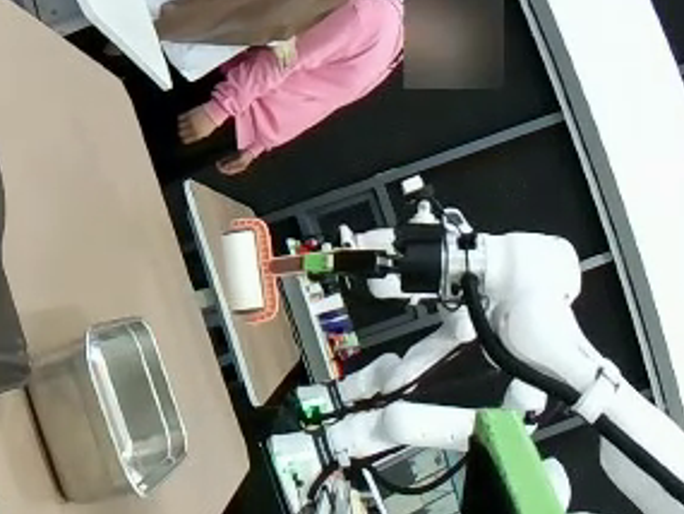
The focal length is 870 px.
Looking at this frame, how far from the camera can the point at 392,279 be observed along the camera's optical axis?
1.100 meters

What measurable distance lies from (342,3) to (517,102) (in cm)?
298.5

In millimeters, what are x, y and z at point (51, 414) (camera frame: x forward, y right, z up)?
(565, -195, -109)

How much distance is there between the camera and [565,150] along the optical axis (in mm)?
4937

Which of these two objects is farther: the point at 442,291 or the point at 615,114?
the point at 615,114

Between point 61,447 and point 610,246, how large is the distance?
4.630 metres

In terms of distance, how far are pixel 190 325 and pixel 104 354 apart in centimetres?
48.7

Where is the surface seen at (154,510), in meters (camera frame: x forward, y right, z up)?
(0.752, -0.163, -0.230)

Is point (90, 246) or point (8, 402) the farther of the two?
point (90, 246)

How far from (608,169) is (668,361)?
110.3 centimetres

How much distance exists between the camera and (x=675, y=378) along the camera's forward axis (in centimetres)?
456.8

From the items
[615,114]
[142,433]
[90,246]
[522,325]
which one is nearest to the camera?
[142,433]

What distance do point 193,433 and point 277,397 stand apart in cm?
156.1

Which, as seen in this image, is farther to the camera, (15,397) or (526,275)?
(526,275)

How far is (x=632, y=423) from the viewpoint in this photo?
103.9 centimetres

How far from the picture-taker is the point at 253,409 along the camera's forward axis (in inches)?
82.50

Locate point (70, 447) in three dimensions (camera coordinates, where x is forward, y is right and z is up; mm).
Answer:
(562, -180, -132)

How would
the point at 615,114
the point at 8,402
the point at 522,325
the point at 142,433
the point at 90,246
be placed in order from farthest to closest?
the point at 615,114
the point at 522,325
the point at 90,246
the point at 142,433
the point at 8,402

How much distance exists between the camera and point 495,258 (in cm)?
107.0

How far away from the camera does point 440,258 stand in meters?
1.077

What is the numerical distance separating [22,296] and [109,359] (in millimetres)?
91

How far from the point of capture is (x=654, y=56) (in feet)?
15.078

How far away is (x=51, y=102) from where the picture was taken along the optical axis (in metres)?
0.843
